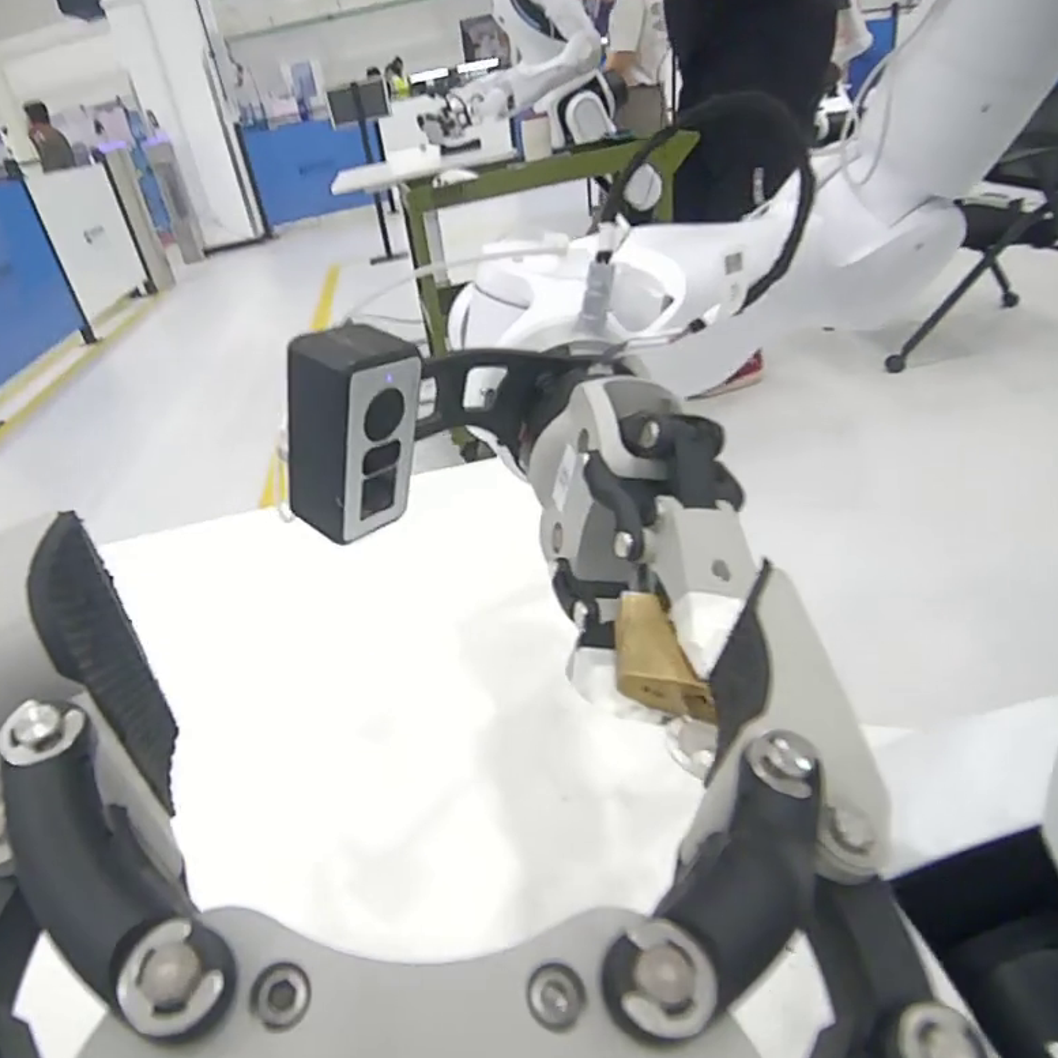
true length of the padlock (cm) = 3.4
